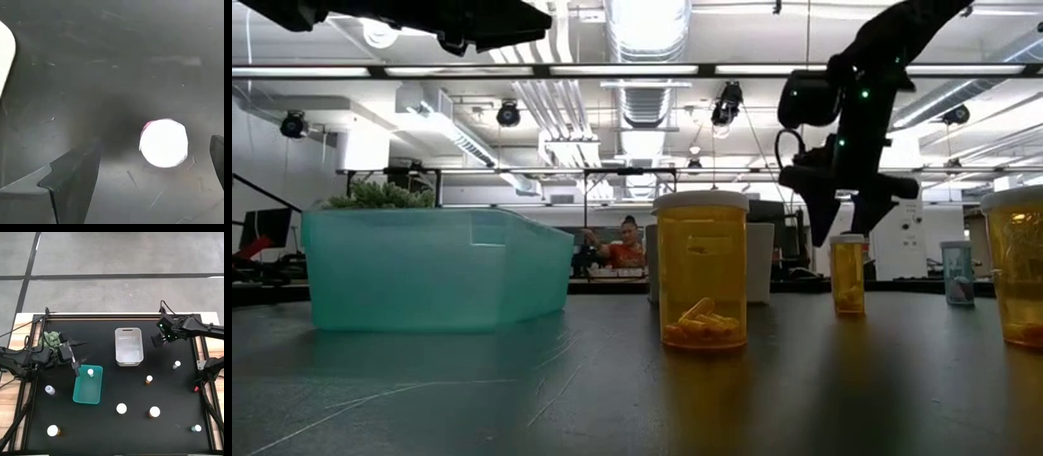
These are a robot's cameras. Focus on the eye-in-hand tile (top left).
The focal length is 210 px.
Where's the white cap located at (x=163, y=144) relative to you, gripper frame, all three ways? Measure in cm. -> Right 0.1 centimeters / up 0.3 centimeters / back 0.3 centimeters
